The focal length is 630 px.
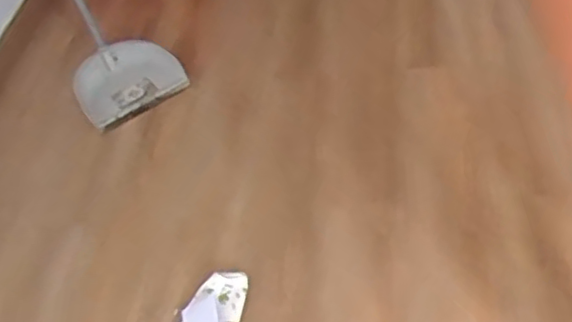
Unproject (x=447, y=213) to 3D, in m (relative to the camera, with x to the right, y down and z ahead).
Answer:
(0.320, 0.104, 1.226)

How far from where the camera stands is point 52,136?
1.584 meters

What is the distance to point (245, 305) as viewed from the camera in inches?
45.69

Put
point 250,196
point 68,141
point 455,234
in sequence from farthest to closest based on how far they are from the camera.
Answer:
1. point 68,141
2. point 250,196
3. point 455,234

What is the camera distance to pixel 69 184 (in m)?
1.435

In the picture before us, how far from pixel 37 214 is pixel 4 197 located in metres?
0.083

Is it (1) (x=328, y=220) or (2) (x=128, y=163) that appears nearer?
(1) (x=328, y=220)

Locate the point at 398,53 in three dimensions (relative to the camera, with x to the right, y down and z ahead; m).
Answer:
(0.297, -0.284, 1.631)

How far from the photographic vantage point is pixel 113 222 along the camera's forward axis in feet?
4.475

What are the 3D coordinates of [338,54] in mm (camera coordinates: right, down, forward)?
(143, -290, 1692)

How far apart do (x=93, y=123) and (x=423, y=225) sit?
84.3 cm

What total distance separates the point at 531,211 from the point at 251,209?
1.847ft

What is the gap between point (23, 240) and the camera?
134.0 cm

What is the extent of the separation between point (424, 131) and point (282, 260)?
44.4cm

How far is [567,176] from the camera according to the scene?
1221 millimetres

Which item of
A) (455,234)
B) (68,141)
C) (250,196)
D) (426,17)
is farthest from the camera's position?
(426,17)

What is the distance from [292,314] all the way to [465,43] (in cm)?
85.8

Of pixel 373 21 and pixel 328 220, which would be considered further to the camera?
pixel 373 21

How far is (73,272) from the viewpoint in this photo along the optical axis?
1.281m

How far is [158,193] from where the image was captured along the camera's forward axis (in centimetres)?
140.0

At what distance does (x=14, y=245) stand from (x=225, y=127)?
50.2cm

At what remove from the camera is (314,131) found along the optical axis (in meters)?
1.478

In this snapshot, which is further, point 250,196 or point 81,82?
point 81,82
